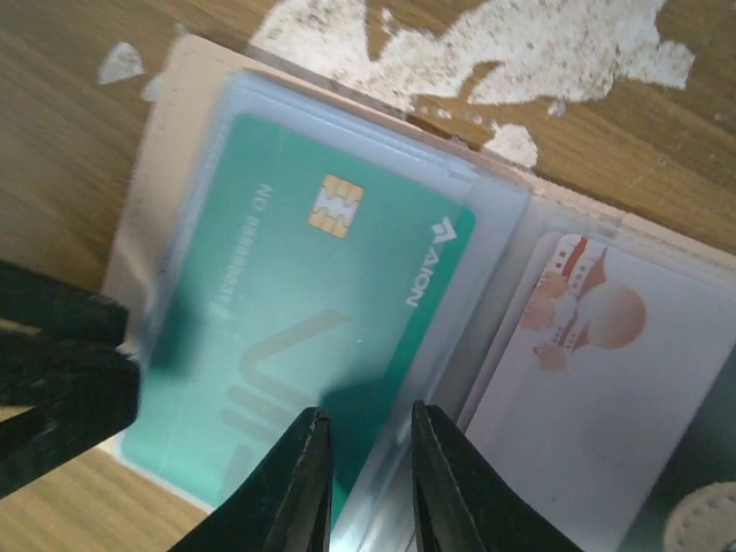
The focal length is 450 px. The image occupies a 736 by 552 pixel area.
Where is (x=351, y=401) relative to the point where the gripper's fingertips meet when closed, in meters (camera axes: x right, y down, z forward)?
(-0.004, -0.006, 0.001)

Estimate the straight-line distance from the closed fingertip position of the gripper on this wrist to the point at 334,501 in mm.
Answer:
21

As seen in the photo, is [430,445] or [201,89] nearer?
[430,445]

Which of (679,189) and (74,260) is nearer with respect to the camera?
(679,189)

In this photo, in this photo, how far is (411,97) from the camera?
9.7 centimetres

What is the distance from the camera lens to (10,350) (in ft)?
0.231

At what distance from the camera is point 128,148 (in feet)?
0.365

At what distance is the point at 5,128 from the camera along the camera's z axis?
0.387 feet

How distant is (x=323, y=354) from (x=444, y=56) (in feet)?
0.224

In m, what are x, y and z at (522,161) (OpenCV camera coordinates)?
(0.032, -0.024, 0.093)

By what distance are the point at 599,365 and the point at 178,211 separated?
101 millimetres

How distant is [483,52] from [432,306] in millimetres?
54

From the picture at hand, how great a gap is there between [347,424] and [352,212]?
4.6cm

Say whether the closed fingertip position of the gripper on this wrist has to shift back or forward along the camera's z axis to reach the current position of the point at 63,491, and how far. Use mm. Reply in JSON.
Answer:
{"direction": "forward", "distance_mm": 29}

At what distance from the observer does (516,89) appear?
3.64 inches

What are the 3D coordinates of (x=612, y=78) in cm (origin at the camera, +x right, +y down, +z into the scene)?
(4.8, -4.0, 8.9)

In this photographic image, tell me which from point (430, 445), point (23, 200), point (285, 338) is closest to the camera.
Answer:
point (430, 445)

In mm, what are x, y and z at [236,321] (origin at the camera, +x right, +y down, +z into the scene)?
(-30, 10, 100)

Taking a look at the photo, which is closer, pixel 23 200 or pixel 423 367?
pixel 423 367

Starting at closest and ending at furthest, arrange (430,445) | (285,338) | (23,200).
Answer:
(430,445) → (285,338) → (23,200)

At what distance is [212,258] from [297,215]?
0.073 feet

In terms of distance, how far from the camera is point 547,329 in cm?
9.2

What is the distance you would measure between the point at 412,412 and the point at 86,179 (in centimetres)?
10.0

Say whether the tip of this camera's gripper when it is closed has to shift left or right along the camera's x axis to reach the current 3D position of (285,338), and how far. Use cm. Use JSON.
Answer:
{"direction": "left", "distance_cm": 1.9}

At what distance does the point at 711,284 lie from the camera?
89 mm

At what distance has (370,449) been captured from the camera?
9.8cm

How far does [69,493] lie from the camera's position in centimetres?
12.5
